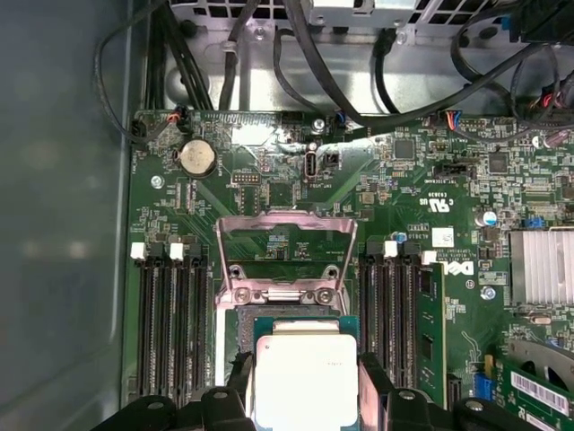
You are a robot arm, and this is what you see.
The distance from the camera to the point at (525, 159) is 0.216 metres.
From where the picture was taken, the point at (395, 248) is about 0.192 metres away.
The point at (31, 180) has a depth from the camera of 0.127 metres.
Of the point at (408, 100) and the point at (100, 83), the one in front from the camera's view is the point at (100, 83).
The range from the camera to the point at (506, 379) is 0.181 metres.
The camera is separated from the point at (108, 374) by 0.188 metres.
The 3D distance between the point at (31, 180) and the point at (108, 374) comes to 0.115 metres.
The distance from the point at (408, 100) to the point at (100, 83) is 0.180 metres.
